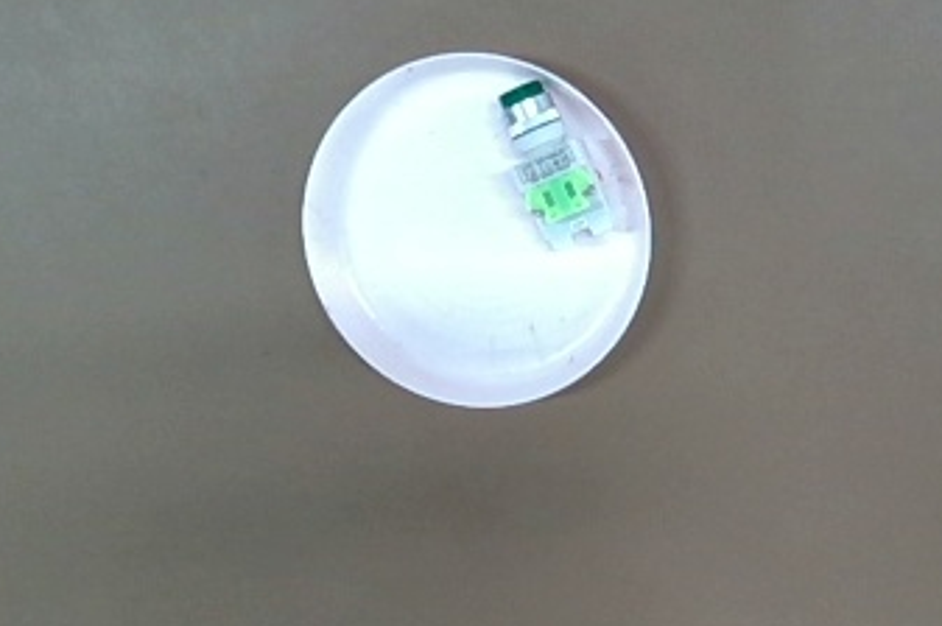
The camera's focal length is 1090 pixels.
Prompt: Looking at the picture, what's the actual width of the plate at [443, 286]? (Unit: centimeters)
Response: 18.5 centimeters

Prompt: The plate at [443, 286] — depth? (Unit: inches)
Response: 23.1 inches

